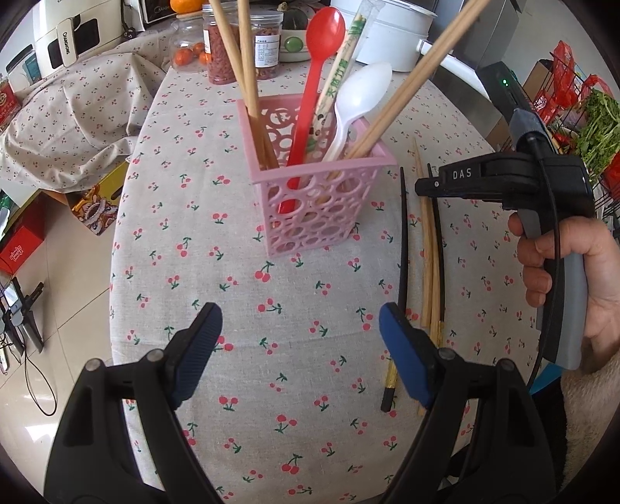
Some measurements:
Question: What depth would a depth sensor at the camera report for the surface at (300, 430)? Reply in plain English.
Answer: From the lens, the surface at (300, 430) is about 131 millimetres away.

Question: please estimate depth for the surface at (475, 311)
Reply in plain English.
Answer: The surface at (475, 311) has a depth from the camera of 178 millimetres.

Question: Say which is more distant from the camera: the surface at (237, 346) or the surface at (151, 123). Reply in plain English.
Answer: Between the surface at (151, 123) and the surface at (237, 346), the one that lies farther from the camera is the surface at (151, 123).

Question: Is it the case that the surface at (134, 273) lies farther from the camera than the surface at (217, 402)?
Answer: Yes.

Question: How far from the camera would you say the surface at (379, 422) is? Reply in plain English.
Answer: The depth of the surface at (379, 422) is 135 millimetres.

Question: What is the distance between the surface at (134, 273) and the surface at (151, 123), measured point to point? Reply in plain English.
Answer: From the surface at (134, 273) to the surface at (151, 123) it is 220 millimetres.

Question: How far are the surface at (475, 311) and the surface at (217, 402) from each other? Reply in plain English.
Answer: The estimated distance from the surface at (217, 402) to the surface at (475, 311) is 239 millimetres.

